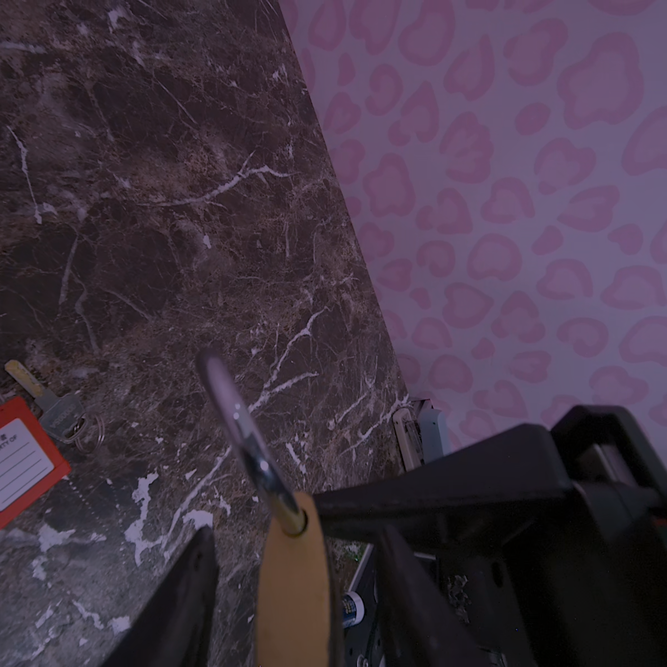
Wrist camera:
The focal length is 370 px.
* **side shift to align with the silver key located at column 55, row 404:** left by 132 mm
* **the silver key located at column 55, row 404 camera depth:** 213 mm
